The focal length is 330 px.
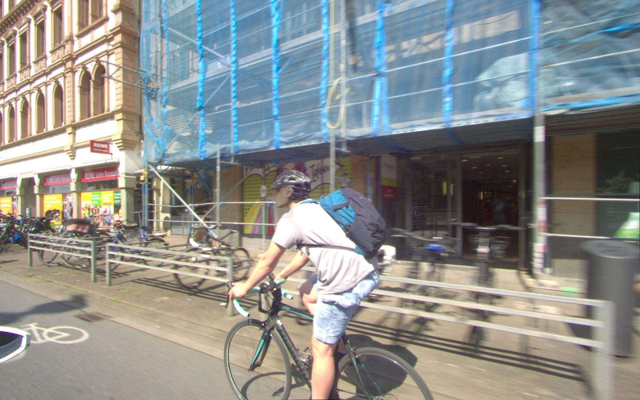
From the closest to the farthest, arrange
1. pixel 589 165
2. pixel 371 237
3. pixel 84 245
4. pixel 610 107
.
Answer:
1. pixel 371 237
2. pixel 610 107
3. pixel 589 165
4. pixel 84 245

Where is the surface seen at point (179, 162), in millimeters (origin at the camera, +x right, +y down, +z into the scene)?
(-3949, -1176, 9170)

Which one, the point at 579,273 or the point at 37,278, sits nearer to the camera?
the point at 579,273

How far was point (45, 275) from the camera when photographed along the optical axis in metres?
6.65

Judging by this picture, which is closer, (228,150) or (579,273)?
(579,273)

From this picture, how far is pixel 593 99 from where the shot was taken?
4.32m

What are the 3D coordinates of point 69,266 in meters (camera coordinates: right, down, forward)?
(-5.78, 1.34, 7.54)

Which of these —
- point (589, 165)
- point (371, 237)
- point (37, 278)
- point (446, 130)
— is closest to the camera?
point (371, 237)

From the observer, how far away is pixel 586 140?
19.1 ft

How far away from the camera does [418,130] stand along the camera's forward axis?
5461 millimetres

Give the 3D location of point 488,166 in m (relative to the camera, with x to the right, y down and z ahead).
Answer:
(7.24, -1.64, 14.12)

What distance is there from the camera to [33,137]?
19094 millimetres

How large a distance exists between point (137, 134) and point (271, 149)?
1004 cm

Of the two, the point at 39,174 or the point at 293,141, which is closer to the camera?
the point at 293,141

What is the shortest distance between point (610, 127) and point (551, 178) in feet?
4.06

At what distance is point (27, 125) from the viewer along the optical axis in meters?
20.2

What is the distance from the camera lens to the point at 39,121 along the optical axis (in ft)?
62.0

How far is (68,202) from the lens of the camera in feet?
57.2

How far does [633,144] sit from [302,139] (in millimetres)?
5905

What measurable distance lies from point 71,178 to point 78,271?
1328cm

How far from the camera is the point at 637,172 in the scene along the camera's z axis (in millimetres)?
5651

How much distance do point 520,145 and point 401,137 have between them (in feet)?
11.5

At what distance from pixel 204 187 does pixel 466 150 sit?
10.2 meters
